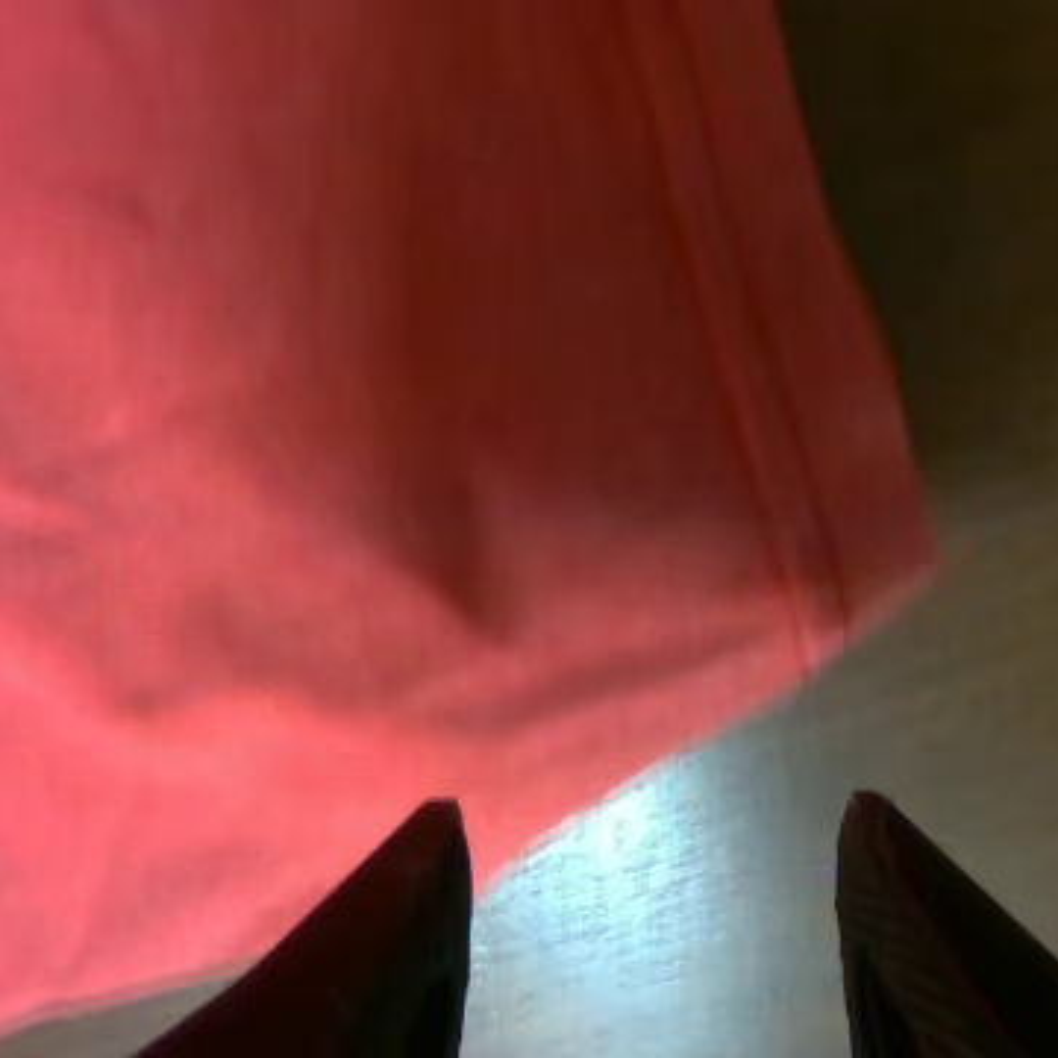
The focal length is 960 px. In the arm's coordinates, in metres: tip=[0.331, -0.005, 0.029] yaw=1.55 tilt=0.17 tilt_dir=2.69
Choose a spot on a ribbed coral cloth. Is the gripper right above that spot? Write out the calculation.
Ribbed coral cloth: pixel (318, 480)
Where the gripper would land: (627, 703)
Offset right in the picture ≈ -0.041 m
Offset up in the picture ≈ 0.031 m
Picture right, in the arm's axes = (cos(yaw), sin(yaw)) = (cos(1.55), sin(1.55)) = (0.021, 1.000)
Picture up, in the arm's axes = (-sin(yaw), cos(yaw)) = (-1.000, 0.021)
Move = offset right × picture right + offset up × picture up = -0.041 × (0.021, 1.000) + 0.031 × (-1.000, 0.021) = (-0.032, -0.040) m
Target = tip + move = (0.331, -0.005) + (-0.032, -0.040) = (0.299, -0.045) m
Length of the move = √((-0.032)² + (-0.040)²) = 0.051 m
Lined up (within 0.02 m)? 0.051 ≥ 0.02, so no
